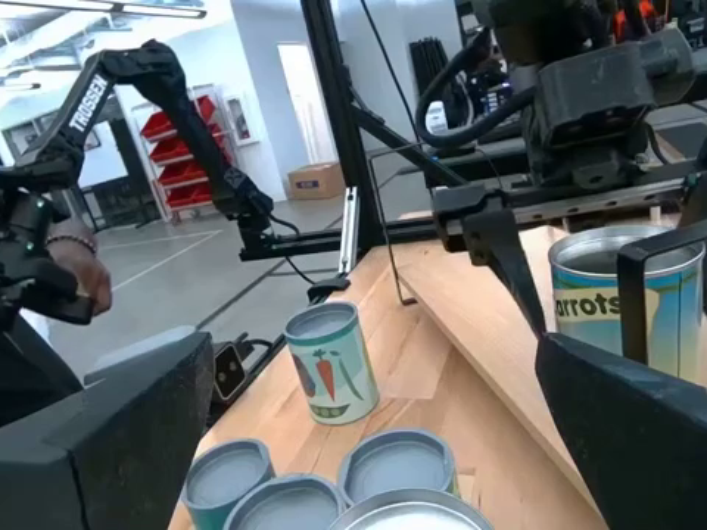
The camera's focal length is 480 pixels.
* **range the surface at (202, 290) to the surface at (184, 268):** 2.3 ft.
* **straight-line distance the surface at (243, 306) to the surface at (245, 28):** 10.8 ft.
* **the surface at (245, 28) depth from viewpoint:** 15.9 ft.
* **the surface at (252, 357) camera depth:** 1.8 ft.
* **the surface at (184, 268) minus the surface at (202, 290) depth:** 2.0 ft.
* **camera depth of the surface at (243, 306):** 9.9 ft.
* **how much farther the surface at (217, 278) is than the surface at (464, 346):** 10.0 ft.
